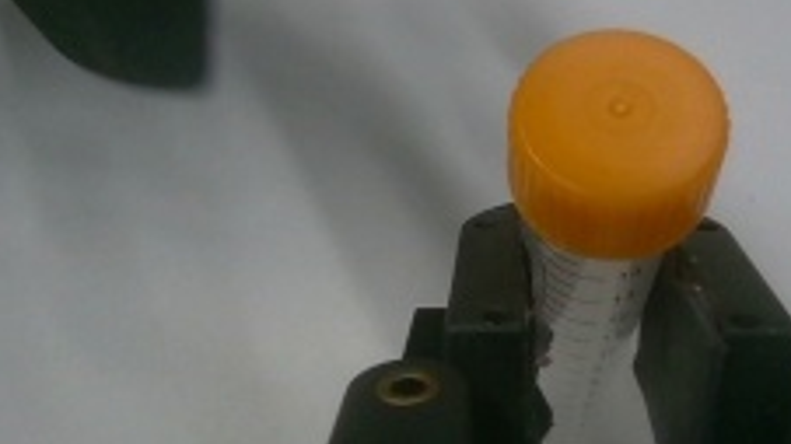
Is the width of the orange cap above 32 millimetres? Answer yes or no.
no

